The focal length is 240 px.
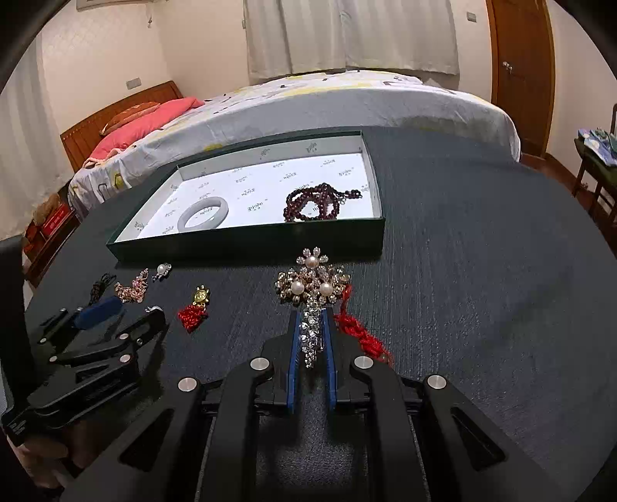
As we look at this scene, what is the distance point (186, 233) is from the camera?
0.189 m

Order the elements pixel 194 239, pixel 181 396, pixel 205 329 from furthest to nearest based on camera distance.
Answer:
pixel 194 239, pixel 205 329, pixel 181 396

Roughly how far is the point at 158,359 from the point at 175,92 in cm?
253.9

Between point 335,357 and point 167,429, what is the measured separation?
2.54 inches

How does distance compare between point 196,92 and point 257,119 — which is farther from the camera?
point 196,92

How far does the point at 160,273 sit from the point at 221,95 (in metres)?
2.203

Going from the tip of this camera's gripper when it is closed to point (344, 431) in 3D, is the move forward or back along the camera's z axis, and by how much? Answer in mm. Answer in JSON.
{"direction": "back", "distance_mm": 26}

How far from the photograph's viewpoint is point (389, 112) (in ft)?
1.478

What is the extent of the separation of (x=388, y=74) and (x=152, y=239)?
1.617 meters

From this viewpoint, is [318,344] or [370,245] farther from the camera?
[370,245]

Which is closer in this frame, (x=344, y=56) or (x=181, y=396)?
(x=181, y=396)

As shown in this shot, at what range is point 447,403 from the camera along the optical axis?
0.174 ft

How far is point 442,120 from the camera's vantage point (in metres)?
0.425

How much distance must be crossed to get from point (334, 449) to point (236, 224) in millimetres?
223

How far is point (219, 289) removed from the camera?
187mm

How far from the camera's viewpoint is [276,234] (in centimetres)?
18.0

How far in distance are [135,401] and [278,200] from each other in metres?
0.247

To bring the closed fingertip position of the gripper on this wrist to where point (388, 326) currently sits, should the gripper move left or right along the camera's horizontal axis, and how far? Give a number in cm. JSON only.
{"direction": "right", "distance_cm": 4.9}

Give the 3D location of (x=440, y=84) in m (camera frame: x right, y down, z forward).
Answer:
(1.029, -1.388, 1.289)

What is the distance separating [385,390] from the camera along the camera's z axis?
0.062 m

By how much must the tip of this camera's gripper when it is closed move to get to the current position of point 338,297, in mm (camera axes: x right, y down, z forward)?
(18, -10, 33)

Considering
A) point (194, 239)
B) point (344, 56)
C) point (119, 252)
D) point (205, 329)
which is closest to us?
point (205, 329)

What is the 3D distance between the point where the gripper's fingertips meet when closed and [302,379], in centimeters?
3.6

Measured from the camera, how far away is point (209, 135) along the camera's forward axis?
0.571 metres

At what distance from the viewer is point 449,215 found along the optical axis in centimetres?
20.5

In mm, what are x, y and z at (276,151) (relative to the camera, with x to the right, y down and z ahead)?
(-54, -165, 333)

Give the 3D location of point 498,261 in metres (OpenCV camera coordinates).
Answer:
(0.160, 0.002, 0.157)
